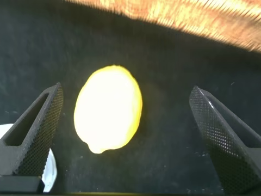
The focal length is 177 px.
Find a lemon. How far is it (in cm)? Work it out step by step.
Location: (108, 109)
Endpoints: (97, 70), (118, 148)
Apparent span = √((118 − 97)² + (148 − 70)²) = 81 px
True span ≈ 7.8 cm
Depth = focal length × true span ÷ apparent span = 177 × 7.8 ÷ 81 = 17.0 cm
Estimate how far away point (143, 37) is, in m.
0.198
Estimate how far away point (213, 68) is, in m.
0.200
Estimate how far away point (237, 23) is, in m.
0.156
